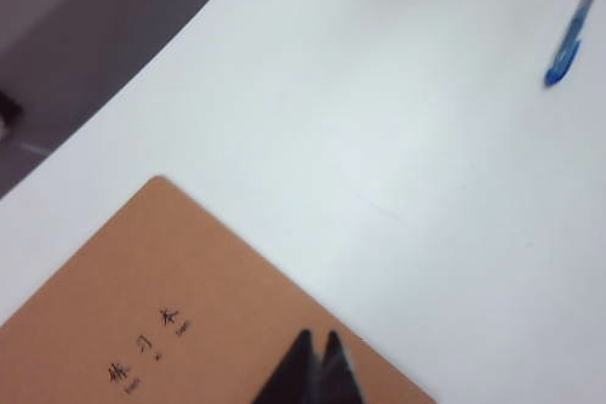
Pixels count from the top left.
### How much more forward travel do the fingers need to be level with the notebook at pixel 154,301? [cm] Number only.
20.2

### How far is the pen at pixel 577,20 beyond where the jaws currently end, along the gripper axis? [cm] Number only.
38.7

### How far left/right must the TCP travel to sit in line with the pen at pixel 577,20? [cm]
right: 17.9

### Lateral offset, tool tip to the notebook at pixel 154,301? [cm]
left: 13.6

